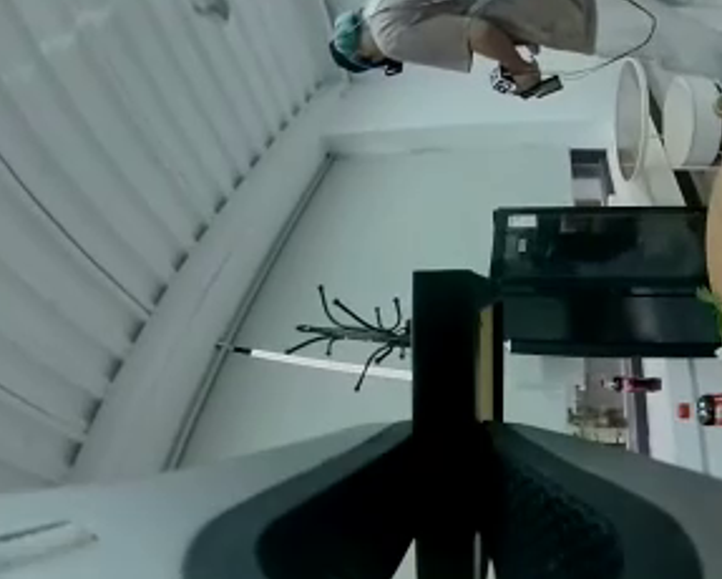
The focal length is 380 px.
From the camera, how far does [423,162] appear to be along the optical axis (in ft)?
8.743

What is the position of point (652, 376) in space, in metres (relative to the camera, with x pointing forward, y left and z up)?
(1.239, -1.148, -0.387)

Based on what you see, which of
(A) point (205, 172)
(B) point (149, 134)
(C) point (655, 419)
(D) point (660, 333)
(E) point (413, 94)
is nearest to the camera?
(D) point (660, 333)

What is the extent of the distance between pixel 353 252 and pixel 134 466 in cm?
166.6

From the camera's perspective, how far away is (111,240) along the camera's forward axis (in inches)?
75.89

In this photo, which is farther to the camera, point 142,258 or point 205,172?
point 205,172

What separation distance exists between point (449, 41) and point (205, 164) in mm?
1961

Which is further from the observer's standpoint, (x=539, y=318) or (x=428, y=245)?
(x=428, y=245)

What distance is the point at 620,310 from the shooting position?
1.016 meters

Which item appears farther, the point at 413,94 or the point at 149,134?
the point at 413,94

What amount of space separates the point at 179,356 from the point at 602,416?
83.10 inches

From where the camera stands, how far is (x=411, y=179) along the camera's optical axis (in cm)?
259.5

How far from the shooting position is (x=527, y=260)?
3.876ft

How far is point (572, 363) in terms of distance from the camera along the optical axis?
4.903 feet

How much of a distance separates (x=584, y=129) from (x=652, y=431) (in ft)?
6.358

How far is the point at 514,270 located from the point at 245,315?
1.716m

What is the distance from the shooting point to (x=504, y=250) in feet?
4.082

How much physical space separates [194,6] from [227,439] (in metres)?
2.325

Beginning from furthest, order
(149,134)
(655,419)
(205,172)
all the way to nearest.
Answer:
(205,172) > (149,134) > (655,419)

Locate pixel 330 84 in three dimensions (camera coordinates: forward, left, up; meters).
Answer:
(3.405, 0.356, 1.947)

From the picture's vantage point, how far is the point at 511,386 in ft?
5.108

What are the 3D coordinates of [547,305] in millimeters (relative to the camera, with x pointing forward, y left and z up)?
(1136, -597, -63)

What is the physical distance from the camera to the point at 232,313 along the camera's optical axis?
2.387 meters
